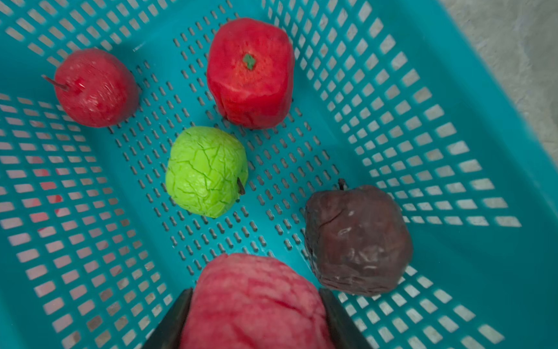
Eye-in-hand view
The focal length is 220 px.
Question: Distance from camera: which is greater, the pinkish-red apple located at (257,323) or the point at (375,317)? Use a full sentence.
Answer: Of the pair the pinkish-red apple located at (257,323) and the point at (375,317), the one farther out is the point at (375,317).

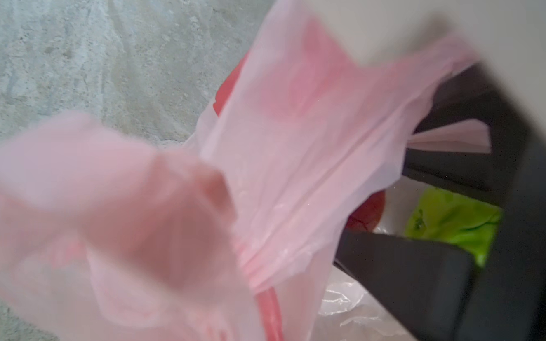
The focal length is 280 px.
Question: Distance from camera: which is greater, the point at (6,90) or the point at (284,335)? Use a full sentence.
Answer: Of the pair the point at (6,90) and the point at (284,335), the one farther out is the point at (6,90).

